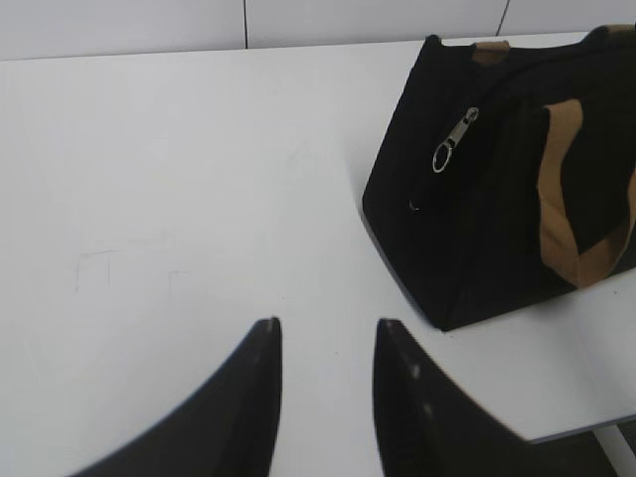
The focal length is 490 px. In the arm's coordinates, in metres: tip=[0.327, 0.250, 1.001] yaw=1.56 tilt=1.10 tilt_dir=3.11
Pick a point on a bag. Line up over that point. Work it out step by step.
Bag: pixel (478, 220)
Where the gripper would land: below the image
Offset right in the image ≈ 0.106 m
Offset up in the image ≈ 0.164 m
Image right, in the arm's axes = (cos(yaw), sin(yaw)) = (cos(1.56), sin(1.56)) = (0.011, 1.000)
Image up, in the arm's axes = (-sin(yaw), cos(yaw)) = (-1.000, 0.011)
Move = offset right × image right + offset up × image up = 0.106 × (0.011, 1.000) + 0.164 × (-1.000, 0.011) = (-0.163, 0.108) m
New position = tip + move = (0.327, 0.250) + (-0.163, 0.108) = (0.164, 0.358) m
Distance to move = √((-0.163)² + 0.108²) = 0.196 m
Lined up before moving (within 0.02 m)? 0.196 ≥ 0.02, so no
